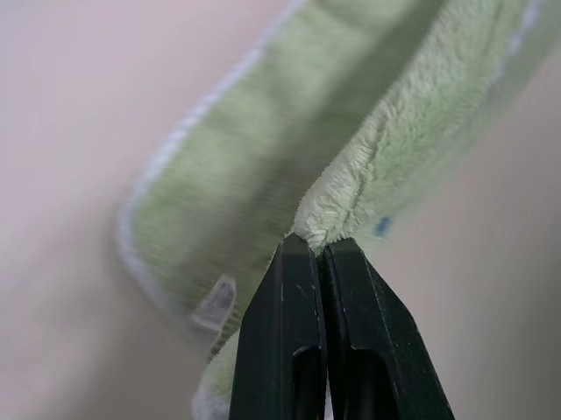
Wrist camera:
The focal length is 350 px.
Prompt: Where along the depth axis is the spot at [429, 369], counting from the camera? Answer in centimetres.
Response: 5.7 cm.

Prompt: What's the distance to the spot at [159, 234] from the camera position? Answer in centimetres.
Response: 17.7 cm.

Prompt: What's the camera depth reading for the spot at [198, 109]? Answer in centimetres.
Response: 19.5 cm.

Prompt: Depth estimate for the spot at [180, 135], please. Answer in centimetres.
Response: 19.2 cm.

